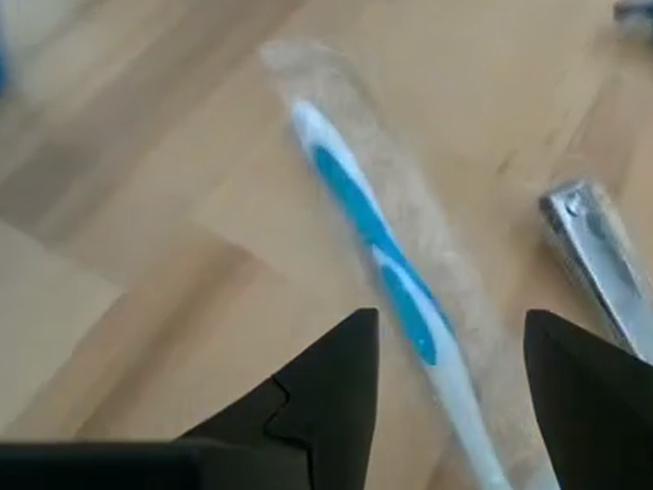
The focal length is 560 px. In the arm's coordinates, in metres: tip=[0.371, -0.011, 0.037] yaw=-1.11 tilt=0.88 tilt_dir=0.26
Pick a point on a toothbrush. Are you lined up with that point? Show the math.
Toothbrush: pixel (412, 315)
Going straight down, the gripper lands at: (403, 394)
Gap right in the picture ≈ 0.000 m
Gap up in the picture ≈ 0.019 m
Picture right, in the arm's axes = (cos(yaw), sin(yaw)) = (cos(-1.11), sin(-1.11)) = (0.445, -0.896)
Picture up, in the arm's axes = (-sin(yaw), cos(yaw)) = (0.896, 0.445)
Move = gap right * picture right + gap up * picture up = 0.000 * (0.445, -0.896) + 0.019 * (0.896, 0.445) = (0.017, 0.008) m
Goal = tip + move = (0.371, -0.011) + (0.017, 0.008) = (0.388, -0.003) m
Distance to move = sqrt(0.017^2 + 0.008^2) = 0.019 m
Lined up (within 0.02 m)? 0.019 < 0.02, so yes
